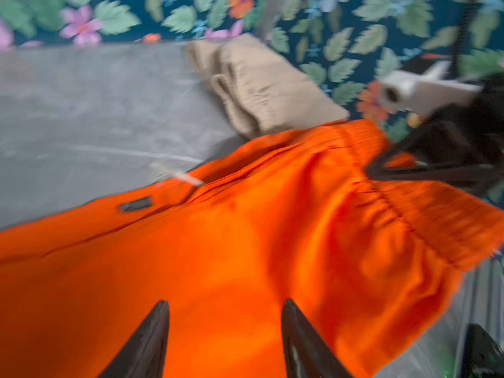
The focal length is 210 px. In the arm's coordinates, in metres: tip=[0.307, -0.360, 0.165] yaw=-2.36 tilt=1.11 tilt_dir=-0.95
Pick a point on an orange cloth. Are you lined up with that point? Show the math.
Orange cloth: pixel (288, 227)
Going straight down, the gripper lands at: (180, 333)
Gap right in the picture ~ 0.096 m
Gap up in the picture ~ 0.088 m
Picture right, in the arm's axes = (cos(yaw), sin(yaw)) = (cos(-2.36), sin(-2.36)) = (-0.710, -0.704)
Picture up, in the arm's axes = (-sin(yaw), cos(yaw)) = (0.704, -0.710)
Move = gap right * picture right + gap up * picture up = 0.096 * (-0.710, -0.704) + 0.088 * (0.704, -0.710) = (-0.006, -0.130) m
New position = tip + move = (0.307, -0.360) + (-0.006, -0.130) = (0.301, -0.490) m
Distance to move = sqrt((-0.006)**2 + (-0.130)**2) = 0.130 m
Lined up (within 0.02 m)? 0.130 >= 0.02, so no
